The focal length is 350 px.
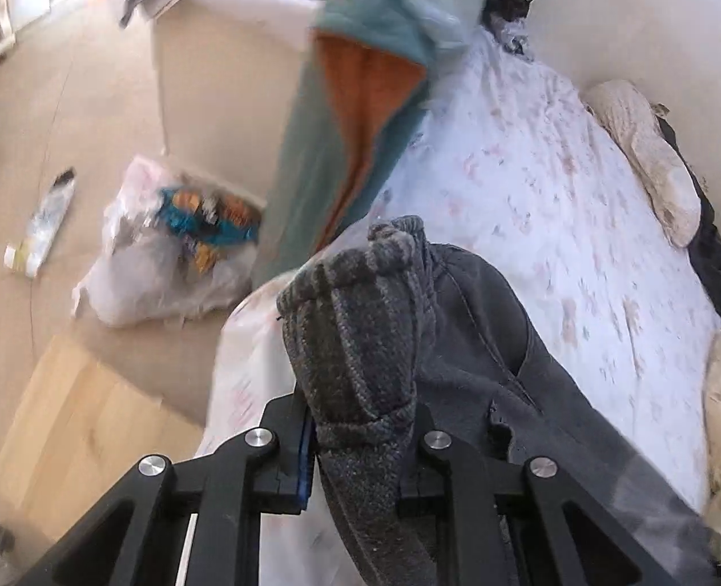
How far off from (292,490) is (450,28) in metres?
0.20

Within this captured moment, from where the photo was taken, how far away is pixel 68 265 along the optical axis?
601mm

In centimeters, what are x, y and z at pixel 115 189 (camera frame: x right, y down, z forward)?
(-62.3, -26.0, 70.9)

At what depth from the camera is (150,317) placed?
0.61 m

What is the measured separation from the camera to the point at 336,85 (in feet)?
0.54

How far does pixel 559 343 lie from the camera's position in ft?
1.21

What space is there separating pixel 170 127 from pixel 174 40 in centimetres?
22.3

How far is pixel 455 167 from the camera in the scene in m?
0.38

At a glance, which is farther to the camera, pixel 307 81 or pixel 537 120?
pixel 537 120

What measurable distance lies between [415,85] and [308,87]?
74mm

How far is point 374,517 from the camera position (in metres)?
0.08

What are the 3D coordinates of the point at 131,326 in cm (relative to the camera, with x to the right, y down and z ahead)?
(-47.2, 7.3, 61.2)

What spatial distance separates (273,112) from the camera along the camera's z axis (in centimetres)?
45.7

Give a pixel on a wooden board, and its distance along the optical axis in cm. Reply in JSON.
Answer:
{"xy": [75, 429], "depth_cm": 40.7}

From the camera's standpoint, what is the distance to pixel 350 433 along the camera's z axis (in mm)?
81

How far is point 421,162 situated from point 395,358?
313 millimetres

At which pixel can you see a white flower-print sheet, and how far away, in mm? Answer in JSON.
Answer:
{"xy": [543, 172], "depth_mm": 510}

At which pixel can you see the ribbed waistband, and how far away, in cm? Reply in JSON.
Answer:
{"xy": [355, 315], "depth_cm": 8.4}

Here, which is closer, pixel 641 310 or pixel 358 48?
pixel 358 48

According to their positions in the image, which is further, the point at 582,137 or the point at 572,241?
the point at 582,137
